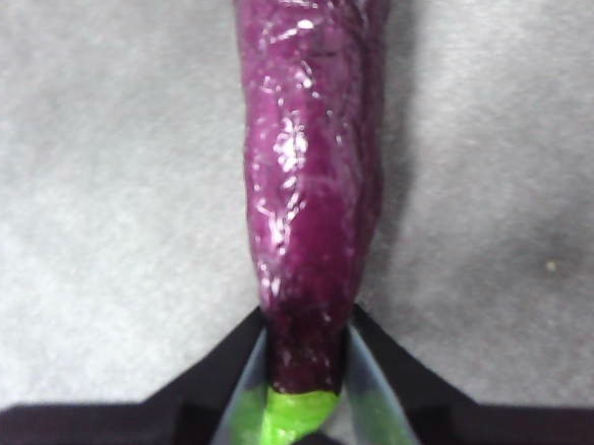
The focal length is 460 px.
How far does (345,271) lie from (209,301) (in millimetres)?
52

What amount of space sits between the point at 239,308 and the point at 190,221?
0.100 ft

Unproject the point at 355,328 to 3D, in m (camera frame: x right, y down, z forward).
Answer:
(0.014, 0.026, 0.112)

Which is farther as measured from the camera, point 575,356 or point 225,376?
point 575,356

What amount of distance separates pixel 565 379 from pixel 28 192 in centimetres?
16.9

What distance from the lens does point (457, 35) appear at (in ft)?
0.426

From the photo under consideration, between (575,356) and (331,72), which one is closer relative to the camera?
(331,72)

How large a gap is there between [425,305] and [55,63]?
141 millimetres

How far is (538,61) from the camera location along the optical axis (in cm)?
12.5

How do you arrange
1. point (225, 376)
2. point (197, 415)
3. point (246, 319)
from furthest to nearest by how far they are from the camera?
point (246, 319) > point (225, 376) > point (197, 415)

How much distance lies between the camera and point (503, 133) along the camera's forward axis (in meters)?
0.126

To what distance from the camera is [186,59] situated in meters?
0.146

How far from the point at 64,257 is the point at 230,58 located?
0.082 meters

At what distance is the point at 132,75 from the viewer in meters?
0.149

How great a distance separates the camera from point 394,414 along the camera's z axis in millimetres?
82

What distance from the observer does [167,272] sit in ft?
0.464

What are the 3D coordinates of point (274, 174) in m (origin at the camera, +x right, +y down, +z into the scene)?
(-0.005, -0.011, 0.101)

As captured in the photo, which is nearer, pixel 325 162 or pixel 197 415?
pixel 197 415

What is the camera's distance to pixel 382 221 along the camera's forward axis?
130mm

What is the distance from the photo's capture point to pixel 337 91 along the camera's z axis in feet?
0.320

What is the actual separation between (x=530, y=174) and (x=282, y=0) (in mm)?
79

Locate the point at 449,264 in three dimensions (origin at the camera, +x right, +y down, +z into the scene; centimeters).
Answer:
(4.2, 1.2, 12.6)

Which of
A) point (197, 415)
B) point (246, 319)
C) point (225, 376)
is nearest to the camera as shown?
point (197, 415)
